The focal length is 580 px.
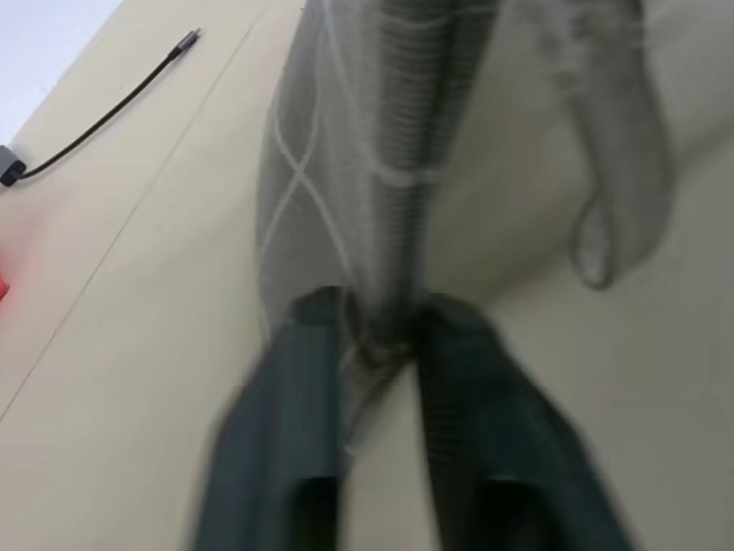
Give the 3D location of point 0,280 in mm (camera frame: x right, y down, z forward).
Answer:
(-214, 3, 320)

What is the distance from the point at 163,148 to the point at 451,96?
0.292 meters

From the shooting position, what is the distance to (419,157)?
0.065 metres

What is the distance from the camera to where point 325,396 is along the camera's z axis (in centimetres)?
6.6

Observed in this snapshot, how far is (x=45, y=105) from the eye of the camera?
1.698 ft

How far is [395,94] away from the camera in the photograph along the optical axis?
60 millimetres

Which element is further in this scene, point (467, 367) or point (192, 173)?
point (192, 173)

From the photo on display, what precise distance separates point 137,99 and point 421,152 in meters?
0.387

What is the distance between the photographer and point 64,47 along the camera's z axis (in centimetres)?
55.4

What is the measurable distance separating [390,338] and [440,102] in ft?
0.122

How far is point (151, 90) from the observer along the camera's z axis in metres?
0.388

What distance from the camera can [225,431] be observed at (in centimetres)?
6.7

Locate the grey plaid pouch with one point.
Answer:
(364, 139)

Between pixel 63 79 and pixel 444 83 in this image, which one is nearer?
pixel 444 83

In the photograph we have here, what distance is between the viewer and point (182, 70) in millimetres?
376

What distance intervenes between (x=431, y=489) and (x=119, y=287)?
22.5 centimetres

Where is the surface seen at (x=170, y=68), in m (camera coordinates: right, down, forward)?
(-0.138, -0.145, 0.391)

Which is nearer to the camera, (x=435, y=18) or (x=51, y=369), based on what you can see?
(x=435, y=18)
